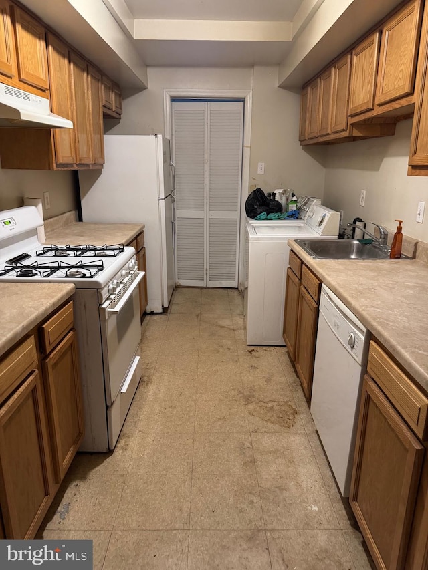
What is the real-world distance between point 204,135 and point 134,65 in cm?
105

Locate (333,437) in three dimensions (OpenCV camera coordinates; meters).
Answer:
(0.52, 0.67, 1.75)

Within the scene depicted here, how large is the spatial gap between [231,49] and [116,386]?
9.72 ft

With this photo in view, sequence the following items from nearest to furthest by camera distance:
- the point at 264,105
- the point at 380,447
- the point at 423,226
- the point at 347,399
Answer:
the point at 380,447
the point at 347,399
the point at 423,226
the point at 264,105

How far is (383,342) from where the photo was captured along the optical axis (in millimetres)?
1246

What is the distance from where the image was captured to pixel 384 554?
1.22 metres

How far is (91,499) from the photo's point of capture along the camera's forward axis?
1.74m

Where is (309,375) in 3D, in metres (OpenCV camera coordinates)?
(0.53, 0.51, 2.24)

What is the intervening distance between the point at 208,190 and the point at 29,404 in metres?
3.37

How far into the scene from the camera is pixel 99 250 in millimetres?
2375

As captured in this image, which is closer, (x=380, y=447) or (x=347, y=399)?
(x=380, y=447)

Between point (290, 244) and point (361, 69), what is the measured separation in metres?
1.10

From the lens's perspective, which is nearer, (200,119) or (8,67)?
(8,67)

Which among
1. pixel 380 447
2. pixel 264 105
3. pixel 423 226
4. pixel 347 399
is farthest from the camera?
pixel 264 105

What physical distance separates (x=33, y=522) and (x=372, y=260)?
1.94 metres

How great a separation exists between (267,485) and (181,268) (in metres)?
3.07

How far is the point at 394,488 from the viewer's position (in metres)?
1.17

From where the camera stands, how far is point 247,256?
3303 millimetres

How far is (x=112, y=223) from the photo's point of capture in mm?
3490

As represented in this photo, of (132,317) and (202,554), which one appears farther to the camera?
(132,317)

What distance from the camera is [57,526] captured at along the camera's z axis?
159 cm

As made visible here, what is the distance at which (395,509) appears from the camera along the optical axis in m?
1.15

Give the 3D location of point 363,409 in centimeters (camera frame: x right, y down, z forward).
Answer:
(53, 45, 142)
